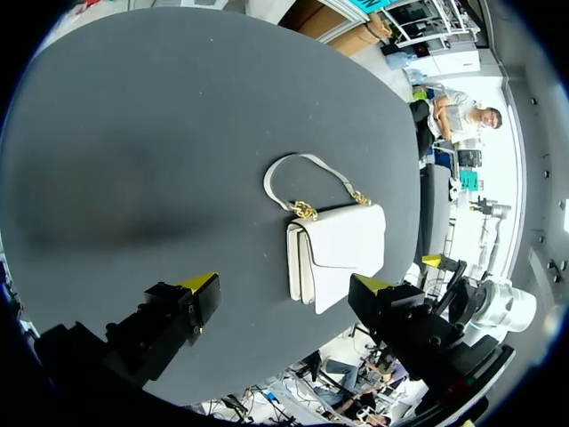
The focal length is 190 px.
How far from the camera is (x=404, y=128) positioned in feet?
1.672

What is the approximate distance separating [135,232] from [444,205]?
1.765m

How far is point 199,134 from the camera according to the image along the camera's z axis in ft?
0.620

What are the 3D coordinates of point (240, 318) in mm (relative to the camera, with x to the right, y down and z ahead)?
(-64, 155, 239)

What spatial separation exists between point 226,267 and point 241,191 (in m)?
0.097

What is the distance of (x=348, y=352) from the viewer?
2149 mm

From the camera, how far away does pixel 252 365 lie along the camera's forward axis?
259 mm

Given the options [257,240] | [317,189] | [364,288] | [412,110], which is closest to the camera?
[364,288]

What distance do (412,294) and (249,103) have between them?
0.258 metres

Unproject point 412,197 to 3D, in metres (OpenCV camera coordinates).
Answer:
(0.462, -0.053, 0.567)

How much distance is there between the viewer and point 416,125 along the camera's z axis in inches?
46.69

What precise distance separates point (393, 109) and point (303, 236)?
1.734 ft

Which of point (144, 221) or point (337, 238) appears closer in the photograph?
point (144, 221)

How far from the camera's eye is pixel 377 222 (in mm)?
321

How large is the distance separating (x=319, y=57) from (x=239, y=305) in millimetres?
460

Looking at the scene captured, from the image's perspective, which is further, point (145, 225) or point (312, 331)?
point (312, 331)

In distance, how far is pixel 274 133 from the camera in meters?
0.242

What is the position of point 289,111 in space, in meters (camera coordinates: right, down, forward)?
(0.008, -0.149, 0.252)

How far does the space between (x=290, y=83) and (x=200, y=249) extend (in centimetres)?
27.4

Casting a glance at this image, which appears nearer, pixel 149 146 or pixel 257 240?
pixel 149 146

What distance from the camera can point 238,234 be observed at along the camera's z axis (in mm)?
229

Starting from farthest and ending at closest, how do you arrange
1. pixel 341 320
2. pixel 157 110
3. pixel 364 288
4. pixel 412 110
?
pixel 412 110 → pixel 341 320 → pixel 157 110 → pixel 364 288

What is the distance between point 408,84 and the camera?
272.0 centimetres
